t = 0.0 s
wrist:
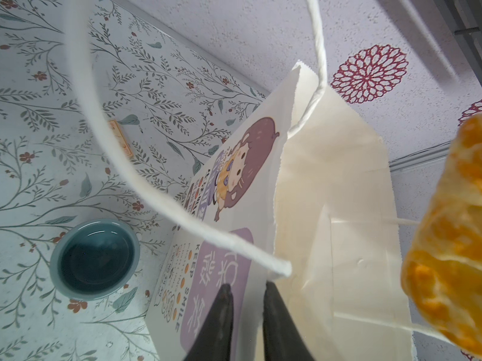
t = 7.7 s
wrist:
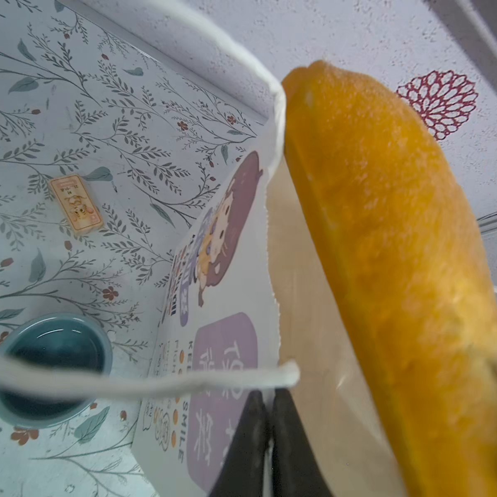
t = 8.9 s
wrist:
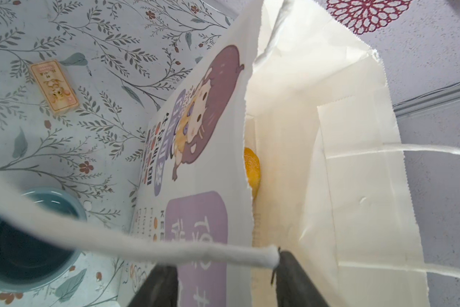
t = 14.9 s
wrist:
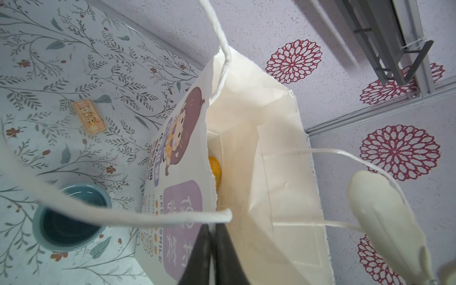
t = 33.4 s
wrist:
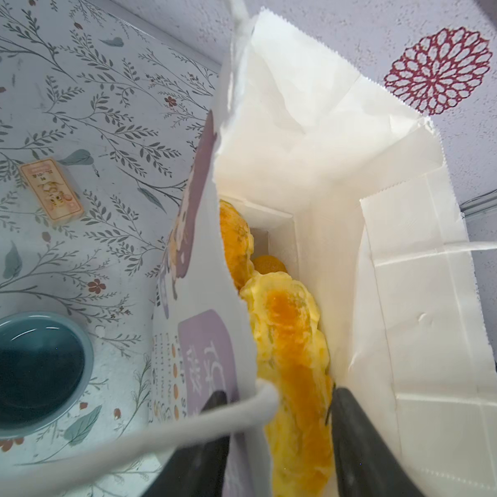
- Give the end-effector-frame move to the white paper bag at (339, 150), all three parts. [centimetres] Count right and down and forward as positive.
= [3.7, -6.0, 11.9]
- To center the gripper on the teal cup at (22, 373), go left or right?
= left
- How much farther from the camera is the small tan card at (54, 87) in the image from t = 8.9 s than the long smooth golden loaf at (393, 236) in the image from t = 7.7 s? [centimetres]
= 19.5
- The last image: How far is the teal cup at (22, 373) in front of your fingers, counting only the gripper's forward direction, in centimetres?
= 10.5
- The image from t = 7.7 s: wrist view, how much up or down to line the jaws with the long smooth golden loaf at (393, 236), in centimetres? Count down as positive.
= -4.8
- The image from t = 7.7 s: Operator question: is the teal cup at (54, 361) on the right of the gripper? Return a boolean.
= false
